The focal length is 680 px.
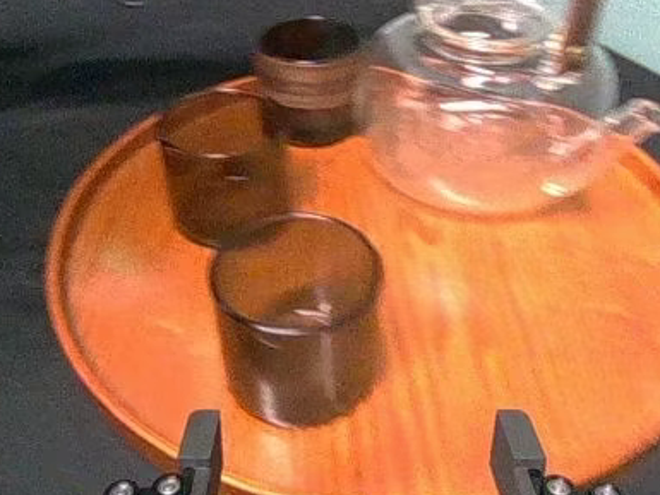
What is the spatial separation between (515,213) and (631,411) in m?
0.132

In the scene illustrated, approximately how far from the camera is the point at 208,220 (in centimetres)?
34.0

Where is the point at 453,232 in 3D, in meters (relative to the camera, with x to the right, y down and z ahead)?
(0.066, -0.008, 0.360)

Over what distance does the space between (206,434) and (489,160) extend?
0.725 ft

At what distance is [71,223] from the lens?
35.6cm

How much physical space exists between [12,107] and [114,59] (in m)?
0.092

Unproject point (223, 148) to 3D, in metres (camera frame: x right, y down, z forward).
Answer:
(-0.060, -0.057, 0.383)

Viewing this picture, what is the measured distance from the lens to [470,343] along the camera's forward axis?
30.3 centimetres

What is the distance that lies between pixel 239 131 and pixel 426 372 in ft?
0.571

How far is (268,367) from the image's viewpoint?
0.246 metres

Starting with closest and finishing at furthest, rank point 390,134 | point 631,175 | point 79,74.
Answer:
point 390,134, point 631,175, point 79,74

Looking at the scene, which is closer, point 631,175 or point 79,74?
point 631,175

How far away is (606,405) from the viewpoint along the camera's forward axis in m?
0.275

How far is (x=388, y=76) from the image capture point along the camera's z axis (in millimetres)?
361

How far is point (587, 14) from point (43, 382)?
0.289 m

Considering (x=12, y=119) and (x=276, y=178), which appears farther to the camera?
(x=12, y=119)

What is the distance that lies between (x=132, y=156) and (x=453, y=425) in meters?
0.258

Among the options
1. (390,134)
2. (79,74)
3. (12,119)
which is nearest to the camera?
(390,134)

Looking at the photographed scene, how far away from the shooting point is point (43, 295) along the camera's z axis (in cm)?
33.5

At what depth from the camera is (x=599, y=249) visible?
1.139 feet

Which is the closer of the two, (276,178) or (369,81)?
(276,178)

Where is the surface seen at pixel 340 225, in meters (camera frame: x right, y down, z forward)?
(0.004, -0.009, 0.273)

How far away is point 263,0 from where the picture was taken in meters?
0.625
